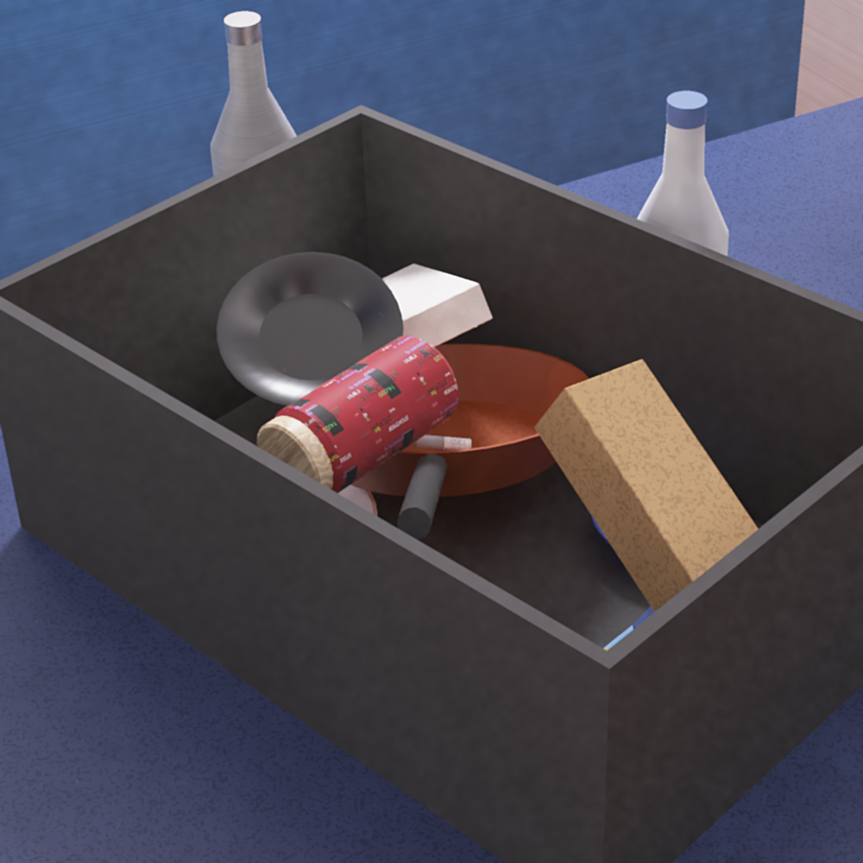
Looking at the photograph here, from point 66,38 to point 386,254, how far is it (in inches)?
16.33

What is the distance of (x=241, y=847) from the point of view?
1.244 m

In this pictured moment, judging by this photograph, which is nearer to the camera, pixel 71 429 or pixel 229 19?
pixel 71 429

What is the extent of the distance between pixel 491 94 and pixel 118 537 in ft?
2.902

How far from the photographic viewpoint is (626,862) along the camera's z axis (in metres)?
1.171

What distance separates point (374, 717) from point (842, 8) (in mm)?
2150

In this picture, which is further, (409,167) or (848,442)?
(409,167)

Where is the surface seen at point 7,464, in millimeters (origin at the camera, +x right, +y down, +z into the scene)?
(-355, 28, 1592)

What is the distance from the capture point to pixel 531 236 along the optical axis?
1.530m

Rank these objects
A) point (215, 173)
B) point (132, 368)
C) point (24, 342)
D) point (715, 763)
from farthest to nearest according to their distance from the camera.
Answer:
point (215, 173) > point (132, 368) > point (24, 342) > point (715, 763)

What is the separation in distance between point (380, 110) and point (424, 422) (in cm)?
77.4

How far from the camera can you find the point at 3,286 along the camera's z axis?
1.402 meters

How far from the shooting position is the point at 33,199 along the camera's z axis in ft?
6.255

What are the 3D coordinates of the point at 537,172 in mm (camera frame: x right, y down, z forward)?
(122, -300, 2196)

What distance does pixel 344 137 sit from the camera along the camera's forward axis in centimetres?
160.9

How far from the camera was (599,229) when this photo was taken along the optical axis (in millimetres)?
1471

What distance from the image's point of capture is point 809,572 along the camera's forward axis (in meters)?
1.202
